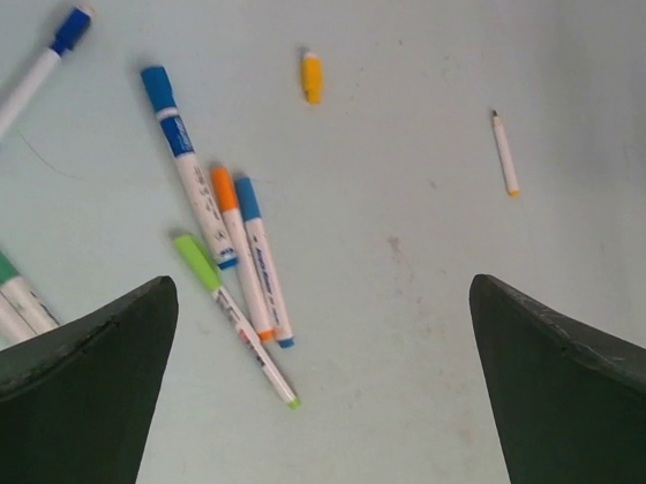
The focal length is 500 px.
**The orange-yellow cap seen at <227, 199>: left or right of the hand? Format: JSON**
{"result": "left"}

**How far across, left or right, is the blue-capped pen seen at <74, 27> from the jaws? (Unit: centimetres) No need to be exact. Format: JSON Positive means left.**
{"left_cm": 16}

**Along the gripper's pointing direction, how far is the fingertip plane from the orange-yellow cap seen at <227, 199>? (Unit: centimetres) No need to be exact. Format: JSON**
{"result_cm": 15}

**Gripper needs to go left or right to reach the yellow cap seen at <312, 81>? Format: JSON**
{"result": "left"}

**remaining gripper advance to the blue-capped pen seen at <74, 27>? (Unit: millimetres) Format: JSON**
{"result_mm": 211}

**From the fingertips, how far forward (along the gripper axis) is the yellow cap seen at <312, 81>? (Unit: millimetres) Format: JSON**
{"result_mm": 255}

